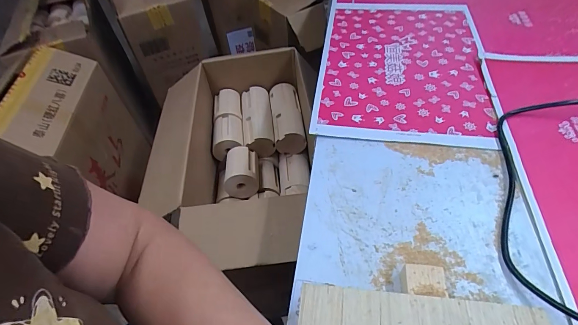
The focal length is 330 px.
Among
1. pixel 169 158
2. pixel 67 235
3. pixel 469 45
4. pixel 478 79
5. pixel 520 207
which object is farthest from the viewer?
pixel 169 158

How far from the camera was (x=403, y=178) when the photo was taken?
0.421 metres

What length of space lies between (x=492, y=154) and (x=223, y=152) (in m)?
0.583

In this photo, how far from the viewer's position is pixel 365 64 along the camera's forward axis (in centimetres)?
59.0

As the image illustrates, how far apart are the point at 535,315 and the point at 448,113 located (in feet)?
0.971

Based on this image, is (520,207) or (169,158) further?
(169,158)

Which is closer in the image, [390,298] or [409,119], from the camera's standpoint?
[390,298]

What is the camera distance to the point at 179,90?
941mm

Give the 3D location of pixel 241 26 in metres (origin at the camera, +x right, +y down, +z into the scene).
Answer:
(-0.206, -0.589, 1.420)

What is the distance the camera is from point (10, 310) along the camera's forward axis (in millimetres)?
153

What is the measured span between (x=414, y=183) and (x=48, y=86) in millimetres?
833

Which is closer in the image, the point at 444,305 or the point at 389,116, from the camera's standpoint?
the point at 444,305

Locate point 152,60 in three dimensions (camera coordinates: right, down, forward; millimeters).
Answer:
(-506, -377, 1216)

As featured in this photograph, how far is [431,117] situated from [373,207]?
0.192 metres

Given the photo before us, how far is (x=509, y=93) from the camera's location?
0.510 metres

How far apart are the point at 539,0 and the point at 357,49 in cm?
45.6

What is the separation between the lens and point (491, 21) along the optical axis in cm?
67.1

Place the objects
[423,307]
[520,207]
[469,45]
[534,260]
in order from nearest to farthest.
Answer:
[423,307], [534,260], [520,207], [469,45]

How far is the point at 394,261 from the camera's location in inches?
13.81

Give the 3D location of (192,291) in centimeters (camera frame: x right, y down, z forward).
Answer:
(-7.2, 9.5, 24.3)

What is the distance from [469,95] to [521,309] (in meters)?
0.339

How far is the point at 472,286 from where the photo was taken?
32.8cm

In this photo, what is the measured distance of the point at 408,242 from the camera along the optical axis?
363mm
